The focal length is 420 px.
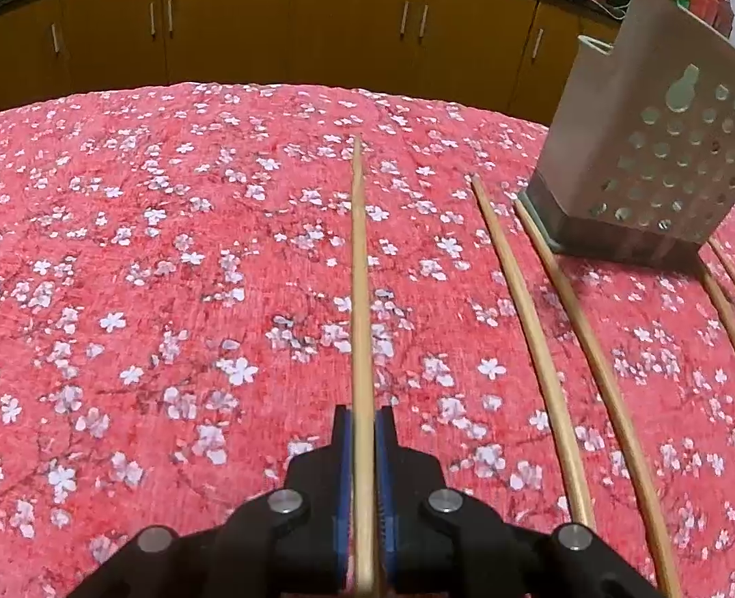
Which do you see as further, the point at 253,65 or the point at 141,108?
the point at 253,65

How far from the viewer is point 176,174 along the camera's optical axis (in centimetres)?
20.5

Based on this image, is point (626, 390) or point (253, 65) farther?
point (253, 65)

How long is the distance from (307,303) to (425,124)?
185mm

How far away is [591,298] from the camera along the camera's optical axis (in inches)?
7.22

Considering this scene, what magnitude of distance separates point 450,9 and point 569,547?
132.4cm

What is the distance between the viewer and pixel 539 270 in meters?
0.191

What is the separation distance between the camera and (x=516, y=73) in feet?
3.837

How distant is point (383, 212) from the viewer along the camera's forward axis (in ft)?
0.663

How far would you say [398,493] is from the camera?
0.255 ft

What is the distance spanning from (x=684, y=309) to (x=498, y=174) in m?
0.140

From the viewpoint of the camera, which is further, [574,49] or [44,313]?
[574,49]

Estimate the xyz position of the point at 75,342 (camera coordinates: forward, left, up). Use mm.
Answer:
(129, 109, -15)

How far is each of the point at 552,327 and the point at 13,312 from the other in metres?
0.232

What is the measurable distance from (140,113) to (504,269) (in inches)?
10.46

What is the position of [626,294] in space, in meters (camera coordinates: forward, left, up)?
(0.190, -0.136, 0.004)

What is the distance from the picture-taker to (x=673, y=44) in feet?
0.361

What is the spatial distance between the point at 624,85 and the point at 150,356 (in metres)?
0.213

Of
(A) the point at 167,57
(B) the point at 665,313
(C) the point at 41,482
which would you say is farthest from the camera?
(A) the point at 167,57

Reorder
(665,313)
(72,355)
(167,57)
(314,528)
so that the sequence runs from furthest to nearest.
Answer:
1. (167,57)
2. (665,313)
3. (72,355)
4. (314,528)

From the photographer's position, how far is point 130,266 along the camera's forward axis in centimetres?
15.7

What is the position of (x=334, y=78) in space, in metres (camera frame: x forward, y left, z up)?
(1.174, 0.100, 0.686)

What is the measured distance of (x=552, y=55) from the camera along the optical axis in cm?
110.6
